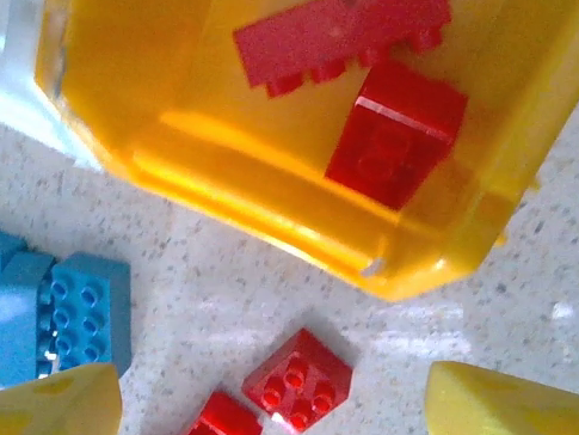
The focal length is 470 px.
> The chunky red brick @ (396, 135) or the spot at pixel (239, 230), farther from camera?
Probably the spot at pixel (239, 230).
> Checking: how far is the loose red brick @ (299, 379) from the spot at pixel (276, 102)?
roughly 117 mm
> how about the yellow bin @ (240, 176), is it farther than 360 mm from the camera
no
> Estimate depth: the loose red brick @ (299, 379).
Around 203 mm.
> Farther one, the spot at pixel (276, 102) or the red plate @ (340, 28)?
The spot at pixel (276, 102), by depth.
